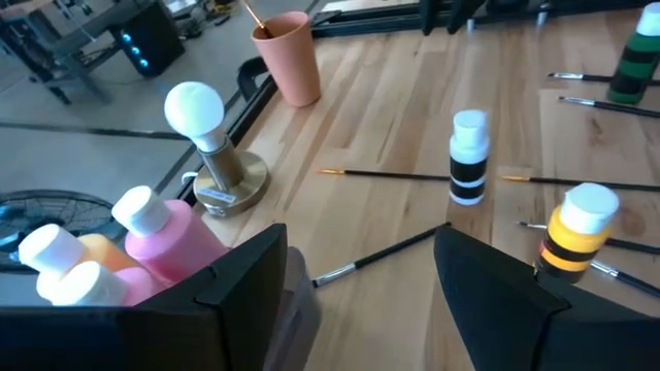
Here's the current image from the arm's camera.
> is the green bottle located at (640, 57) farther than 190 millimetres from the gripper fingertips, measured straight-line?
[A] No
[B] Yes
[B]
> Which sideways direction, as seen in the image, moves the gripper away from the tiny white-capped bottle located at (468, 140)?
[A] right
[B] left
[B]
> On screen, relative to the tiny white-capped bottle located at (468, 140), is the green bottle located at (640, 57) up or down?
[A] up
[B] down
[A]
